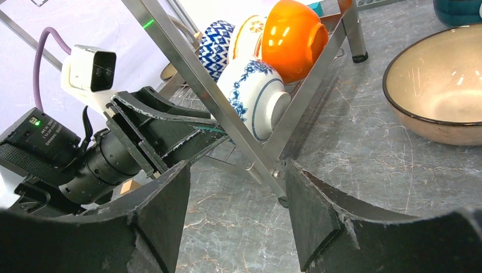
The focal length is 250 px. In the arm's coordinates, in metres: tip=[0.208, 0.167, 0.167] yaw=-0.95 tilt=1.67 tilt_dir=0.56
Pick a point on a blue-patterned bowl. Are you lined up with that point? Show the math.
Blue-patterned bowl: at (216, 45)
Where the gripper would land if lowered straight down: (318, 252)
Offset right in the picture: about -0.061 m
Offset up in the picture: about 0.305 m
Picture right, in the arm's axes = (cos(yaw), sin(yaw)) = (cos(-0.95), sin(-0.95)) = (0.582, -0.813)
Picture up, in the arm's axes = (-sin(yaw), cos(yaw)) = (0.813, 0.582)
Move = offset right * picture right + offset up * picture up = -0.061 * (0.582, -0.813) + 0.305 * (0.813, 0.582) = (0.212, 0.227) m
New position = tip + move = (0.208, 0.167) + (0.212, 0.227) = (0.420, 0.394) m
Length of the move = sqrt(0.212^2 + 0.227^2) = 0.311 m
Lined up (within 0.02 m)? 0.311 >= 0.02, so no
